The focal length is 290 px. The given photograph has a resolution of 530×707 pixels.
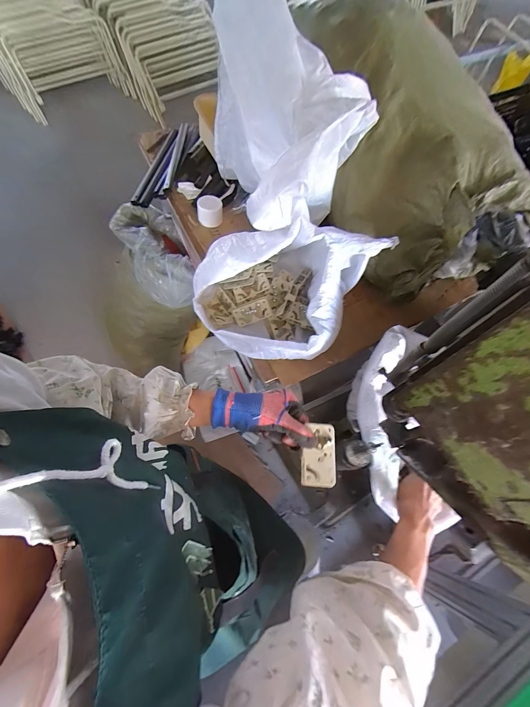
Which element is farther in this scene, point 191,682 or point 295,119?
point 295,119

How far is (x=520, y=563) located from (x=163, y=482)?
289 mm

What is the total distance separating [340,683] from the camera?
0.219 metres

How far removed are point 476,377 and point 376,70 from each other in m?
0.829

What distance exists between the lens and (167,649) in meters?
0.176

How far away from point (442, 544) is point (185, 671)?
1.137 metres

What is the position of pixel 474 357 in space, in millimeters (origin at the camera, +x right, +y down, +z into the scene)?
(98, 2, 135)

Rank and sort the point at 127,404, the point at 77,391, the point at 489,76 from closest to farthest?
1. the point at 77,391
2. the point at 127,404
3. the point at 489,76

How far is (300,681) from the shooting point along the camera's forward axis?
0.196m

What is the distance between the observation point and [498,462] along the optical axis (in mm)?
152

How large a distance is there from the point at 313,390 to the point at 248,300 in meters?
0.980

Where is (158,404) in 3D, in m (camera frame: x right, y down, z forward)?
(-0.144, 0.070, 0.378)

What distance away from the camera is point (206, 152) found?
879mm

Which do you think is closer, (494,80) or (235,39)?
(235,39)

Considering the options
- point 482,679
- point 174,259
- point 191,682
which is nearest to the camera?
point 191,682

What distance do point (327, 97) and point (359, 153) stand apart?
22.8 centimetres

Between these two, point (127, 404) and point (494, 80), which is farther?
point (494, 80)

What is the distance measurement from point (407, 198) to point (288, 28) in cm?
36.0

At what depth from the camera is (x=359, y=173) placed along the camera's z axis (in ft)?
2.158

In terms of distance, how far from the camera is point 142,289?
3.751 ft

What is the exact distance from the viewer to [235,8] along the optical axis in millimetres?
540

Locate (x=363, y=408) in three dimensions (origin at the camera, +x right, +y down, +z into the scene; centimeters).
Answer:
(16.0, 9.3, 46.1)

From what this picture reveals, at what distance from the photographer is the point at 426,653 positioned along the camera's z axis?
0.885 ft
